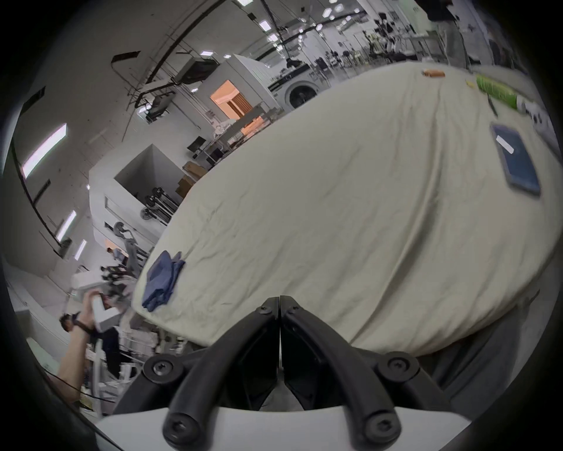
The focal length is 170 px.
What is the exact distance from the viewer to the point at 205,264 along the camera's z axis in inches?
14.69

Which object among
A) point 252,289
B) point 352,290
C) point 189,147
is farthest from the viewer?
point 189,147

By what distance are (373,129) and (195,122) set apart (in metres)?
7.55

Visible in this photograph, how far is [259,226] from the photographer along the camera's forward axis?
1.066ft

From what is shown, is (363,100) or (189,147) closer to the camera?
(363,100)

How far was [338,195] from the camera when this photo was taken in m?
0.25

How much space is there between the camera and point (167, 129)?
4.64 meters

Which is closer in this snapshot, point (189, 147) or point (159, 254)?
point (159, 254)

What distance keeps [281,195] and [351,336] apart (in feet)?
0.93

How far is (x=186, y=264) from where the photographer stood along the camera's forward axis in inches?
17.34

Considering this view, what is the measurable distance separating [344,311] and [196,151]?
6820mm

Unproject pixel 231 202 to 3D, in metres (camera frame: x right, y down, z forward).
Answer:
(-0.156, -0.071, 0.495)

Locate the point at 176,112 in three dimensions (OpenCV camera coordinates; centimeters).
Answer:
(-440.0, -473.1, 494.2)

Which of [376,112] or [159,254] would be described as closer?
[376,112]

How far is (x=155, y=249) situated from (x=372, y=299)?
48.85 inches

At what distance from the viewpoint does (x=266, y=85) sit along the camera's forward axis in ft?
17.12

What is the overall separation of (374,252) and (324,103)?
2.420 ft

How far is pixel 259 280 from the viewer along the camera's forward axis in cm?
24.4

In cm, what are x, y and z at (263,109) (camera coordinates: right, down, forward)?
(-24.9, -155.1, 186.7)

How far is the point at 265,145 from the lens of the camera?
26.19 inches

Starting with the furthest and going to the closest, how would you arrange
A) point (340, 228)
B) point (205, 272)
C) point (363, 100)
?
point (363, 100) > point (205, 272) > point (340, 228)

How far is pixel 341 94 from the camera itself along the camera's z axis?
1.879 ft

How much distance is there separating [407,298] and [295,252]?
15.6 centimetres
